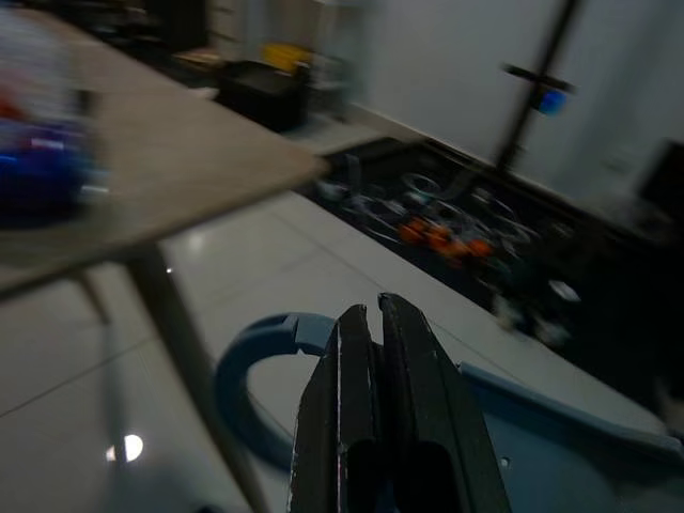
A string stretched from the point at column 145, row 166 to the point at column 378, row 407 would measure 0.291m.
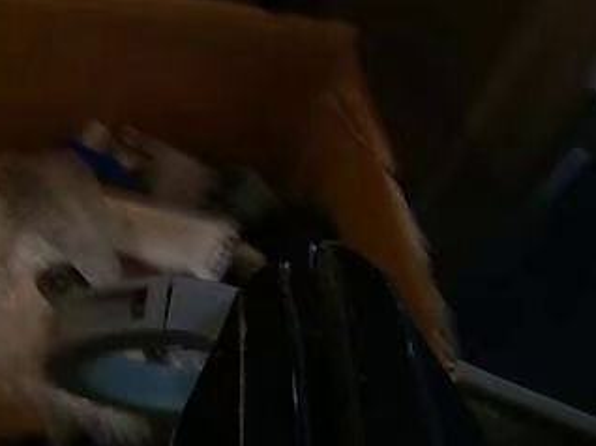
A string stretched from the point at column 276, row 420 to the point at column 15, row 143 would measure 0.422m.
